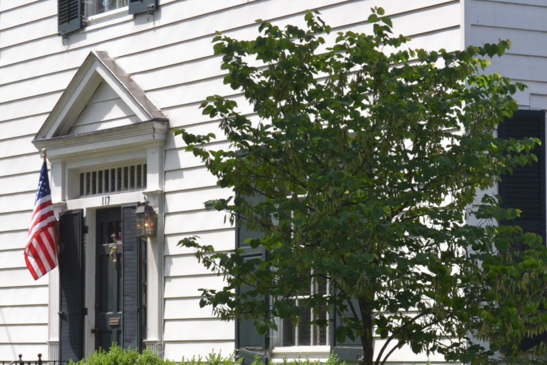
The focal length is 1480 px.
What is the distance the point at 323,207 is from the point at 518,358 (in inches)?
76.9

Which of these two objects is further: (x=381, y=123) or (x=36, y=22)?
(x=36, y=22)

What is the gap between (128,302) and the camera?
17082 millimetres

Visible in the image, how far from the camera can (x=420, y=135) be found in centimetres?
1067

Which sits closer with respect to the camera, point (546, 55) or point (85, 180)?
point (546, 55)

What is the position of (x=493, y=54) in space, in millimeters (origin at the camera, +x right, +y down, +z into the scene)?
(1617, -942, 10870)

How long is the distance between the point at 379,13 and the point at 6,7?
9.97 metres

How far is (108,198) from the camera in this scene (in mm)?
17658

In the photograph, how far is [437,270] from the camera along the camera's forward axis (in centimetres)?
1023

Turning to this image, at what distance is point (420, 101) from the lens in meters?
10.8

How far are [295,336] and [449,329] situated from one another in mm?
4389

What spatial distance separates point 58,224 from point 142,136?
2.22m

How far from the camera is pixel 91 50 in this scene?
18166 millimetres

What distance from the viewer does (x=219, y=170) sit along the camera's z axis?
11.1 metres

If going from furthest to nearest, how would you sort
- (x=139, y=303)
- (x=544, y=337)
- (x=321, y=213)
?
1. (x=139, y=303)
2. (x=544, y=337)
3. (x=321, y=213)

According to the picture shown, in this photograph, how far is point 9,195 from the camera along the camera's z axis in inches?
769

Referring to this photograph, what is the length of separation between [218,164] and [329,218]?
1.32 m

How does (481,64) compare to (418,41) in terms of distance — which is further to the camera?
(418,41)

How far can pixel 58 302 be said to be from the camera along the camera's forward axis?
18.4m

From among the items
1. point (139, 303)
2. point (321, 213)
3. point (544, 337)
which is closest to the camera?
point (321, 213)

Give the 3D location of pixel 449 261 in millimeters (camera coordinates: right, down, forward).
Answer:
(1240, 557, 10381)

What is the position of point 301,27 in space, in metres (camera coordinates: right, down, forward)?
(0.29, -1.56, 14.97)

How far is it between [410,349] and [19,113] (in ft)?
27.3
